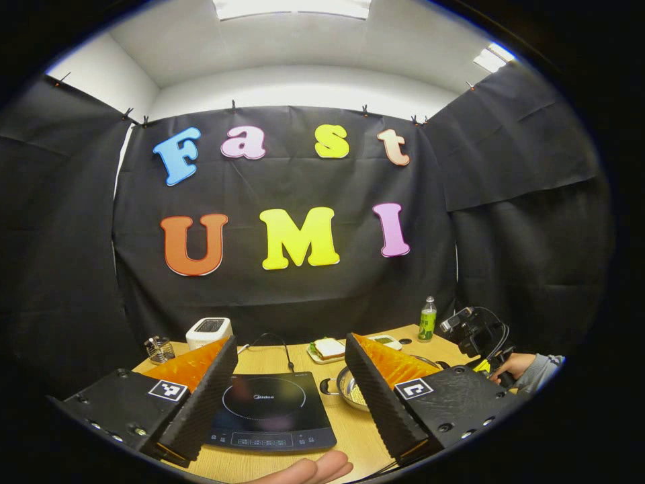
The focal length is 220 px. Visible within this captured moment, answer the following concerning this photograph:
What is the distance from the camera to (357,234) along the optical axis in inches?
37.20

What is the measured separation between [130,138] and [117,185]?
339mm

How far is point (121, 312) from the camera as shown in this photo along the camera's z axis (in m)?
0.589

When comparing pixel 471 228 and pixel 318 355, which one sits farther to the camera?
pixel 471 228

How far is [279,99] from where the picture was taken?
1.021m

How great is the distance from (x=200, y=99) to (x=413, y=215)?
154.6cm

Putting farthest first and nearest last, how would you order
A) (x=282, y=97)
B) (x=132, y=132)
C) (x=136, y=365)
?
(x=282, y=97)
(x=132, y=132)
(x=136, y=365)

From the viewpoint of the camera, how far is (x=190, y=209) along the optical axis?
800 mm

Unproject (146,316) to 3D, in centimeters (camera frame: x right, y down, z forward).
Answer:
(-78.8, 39.4, 67.3)

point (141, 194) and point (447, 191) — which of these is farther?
point (447, 191)

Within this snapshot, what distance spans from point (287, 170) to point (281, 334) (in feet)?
2.700

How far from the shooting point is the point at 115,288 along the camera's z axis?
1.964ft

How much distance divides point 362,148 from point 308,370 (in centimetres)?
112.7

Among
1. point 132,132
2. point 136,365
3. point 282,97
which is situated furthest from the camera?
point 282,97

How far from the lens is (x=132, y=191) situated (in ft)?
2.320

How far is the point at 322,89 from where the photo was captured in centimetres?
108.0

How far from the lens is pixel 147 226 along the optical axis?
72.6 centimetres

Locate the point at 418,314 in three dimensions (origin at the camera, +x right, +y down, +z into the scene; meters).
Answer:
(0.473, 0.387, 0.912)

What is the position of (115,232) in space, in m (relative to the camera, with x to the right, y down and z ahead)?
(-0.971, -0.056, 0.659)

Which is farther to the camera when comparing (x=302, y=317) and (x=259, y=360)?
(x=302, y=317)

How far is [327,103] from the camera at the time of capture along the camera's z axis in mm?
1063

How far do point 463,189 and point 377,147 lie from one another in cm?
51.2

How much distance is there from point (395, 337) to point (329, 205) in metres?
0.697
